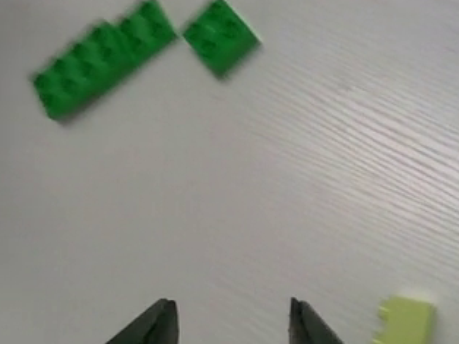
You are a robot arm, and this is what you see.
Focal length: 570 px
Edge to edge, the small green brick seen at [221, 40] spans 0.035 m.
